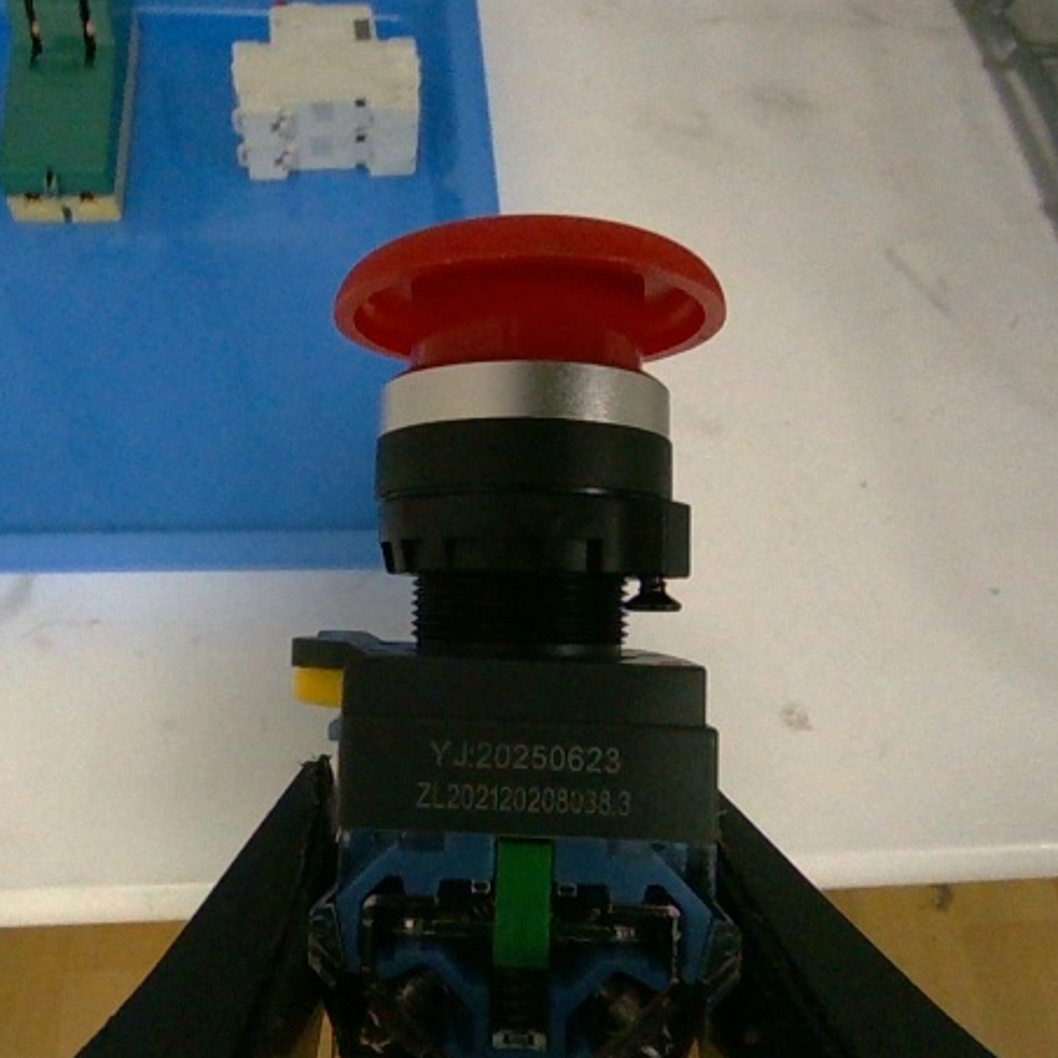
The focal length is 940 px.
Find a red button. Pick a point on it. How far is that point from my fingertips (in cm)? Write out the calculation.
Where the fingertips would meet: at (487, 768), depth ≈ 10.2 cm
Red button: at (529, 304), depth ≈ 7.7 cm
Ahead = object depth − fingertip depth = 7.7 − 10.2 = -2.5 cm
Right of the fingertips ≈ 0.1 cm
Down from the fingertips ≈ -4.4 cm
Distance = √(ahead² + right² + down²) = √((-2.5)² + 0.1² + (-4.4)²) = 5.1 cm
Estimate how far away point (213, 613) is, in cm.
32.2
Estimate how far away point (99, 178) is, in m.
0.364
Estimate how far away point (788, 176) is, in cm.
42.7
